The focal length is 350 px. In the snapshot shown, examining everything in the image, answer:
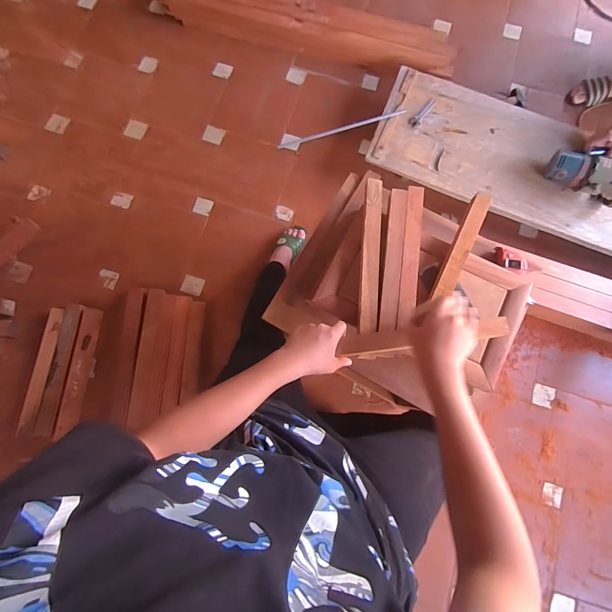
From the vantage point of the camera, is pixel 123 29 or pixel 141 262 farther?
pixel 123 29

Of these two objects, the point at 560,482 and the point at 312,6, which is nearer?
the point at 560,482

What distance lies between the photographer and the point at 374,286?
646 millimetres

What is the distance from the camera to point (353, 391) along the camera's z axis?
1168 millimetres

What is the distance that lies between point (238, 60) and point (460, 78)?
93.5cm

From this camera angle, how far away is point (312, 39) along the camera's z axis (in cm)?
142.6

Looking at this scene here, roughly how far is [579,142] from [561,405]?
0.928 meters

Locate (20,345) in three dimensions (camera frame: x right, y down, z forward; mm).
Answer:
(-1054, 146, 1273)

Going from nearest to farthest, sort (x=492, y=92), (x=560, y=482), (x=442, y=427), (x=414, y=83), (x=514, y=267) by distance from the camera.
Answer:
(x=442, y=427) → (x=514, y=267) → (x=560, y=482) → (x=414, y=83) → (x=492, y=92)

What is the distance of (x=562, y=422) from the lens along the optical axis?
1.162 m

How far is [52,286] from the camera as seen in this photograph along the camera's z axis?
124.7 centimetres

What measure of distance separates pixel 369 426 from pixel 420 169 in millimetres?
899

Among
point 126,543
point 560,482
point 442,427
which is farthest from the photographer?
point 560,482

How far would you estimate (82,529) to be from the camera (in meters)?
0.224

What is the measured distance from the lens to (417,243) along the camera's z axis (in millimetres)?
658

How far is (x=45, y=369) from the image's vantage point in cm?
114.7

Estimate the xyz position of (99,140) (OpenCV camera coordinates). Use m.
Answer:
(-0.836, -0.670, 1.398)

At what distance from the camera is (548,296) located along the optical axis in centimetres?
114.3

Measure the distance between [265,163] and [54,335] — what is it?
977 millimetres

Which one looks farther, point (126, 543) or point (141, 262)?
point (141, 262)

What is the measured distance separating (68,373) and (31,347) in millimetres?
291

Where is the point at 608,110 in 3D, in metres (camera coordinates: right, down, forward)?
(1.226, -0.792, 1.399)

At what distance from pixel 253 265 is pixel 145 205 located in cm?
48.4
